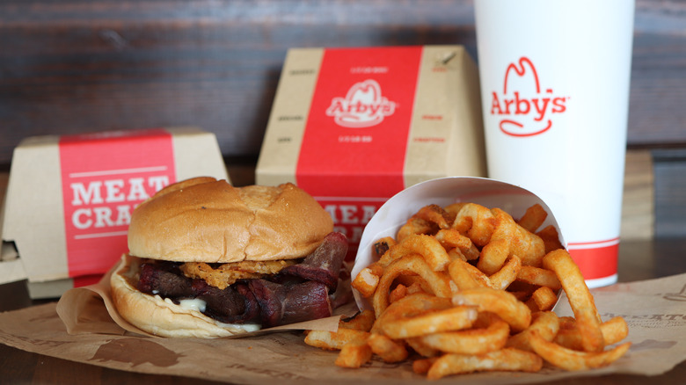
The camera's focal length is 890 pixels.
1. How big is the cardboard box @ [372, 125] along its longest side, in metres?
0.142 meters.
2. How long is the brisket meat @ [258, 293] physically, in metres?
0.099 meters.
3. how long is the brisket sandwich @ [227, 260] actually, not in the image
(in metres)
0.120 meters.
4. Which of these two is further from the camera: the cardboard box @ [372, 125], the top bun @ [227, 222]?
The cardboard box.
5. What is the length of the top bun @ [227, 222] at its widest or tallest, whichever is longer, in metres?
0.103 meters.
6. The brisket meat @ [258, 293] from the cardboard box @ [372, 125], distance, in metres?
0.155 meters.
